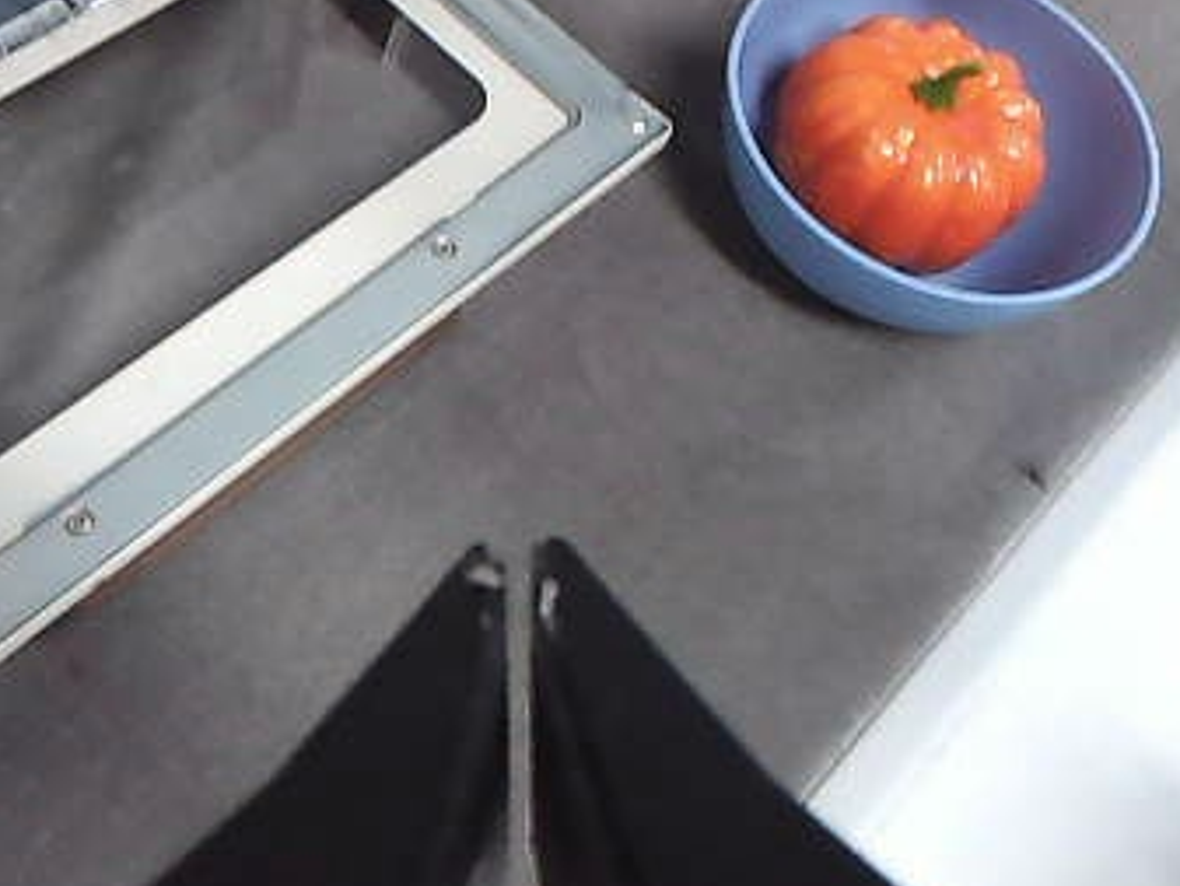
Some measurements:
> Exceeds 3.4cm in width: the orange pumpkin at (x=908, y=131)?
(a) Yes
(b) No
a
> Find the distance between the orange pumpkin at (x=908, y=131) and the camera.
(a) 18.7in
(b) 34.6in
a
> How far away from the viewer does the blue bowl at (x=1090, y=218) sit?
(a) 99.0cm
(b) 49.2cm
b
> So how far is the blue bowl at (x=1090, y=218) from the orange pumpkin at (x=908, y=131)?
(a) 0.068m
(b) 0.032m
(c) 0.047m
a
